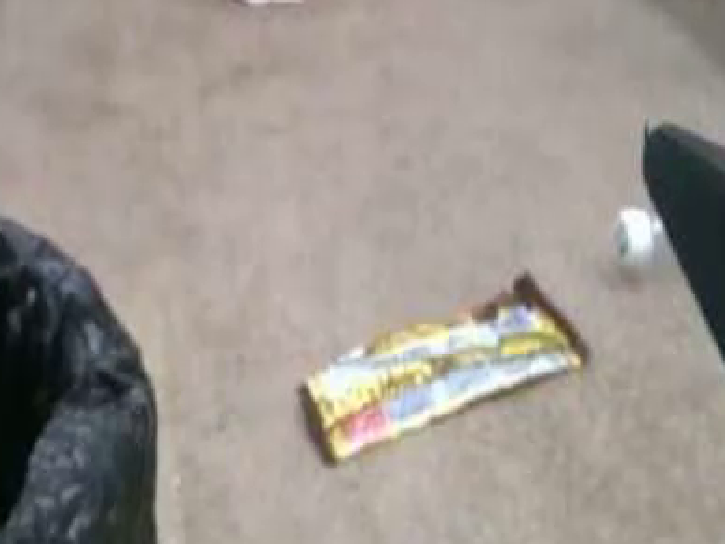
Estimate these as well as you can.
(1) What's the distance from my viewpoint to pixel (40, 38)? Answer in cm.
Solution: Around 105.7 centimeters.
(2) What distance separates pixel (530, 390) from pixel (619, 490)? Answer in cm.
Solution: Around 8.3 centimeters.
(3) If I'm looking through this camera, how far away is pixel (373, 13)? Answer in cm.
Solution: Around 109.7 centimeters.
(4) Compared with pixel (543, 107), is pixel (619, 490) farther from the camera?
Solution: Nope.
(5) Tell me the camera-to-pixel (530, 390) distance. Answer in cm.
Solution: Around 67.6 centimeters.
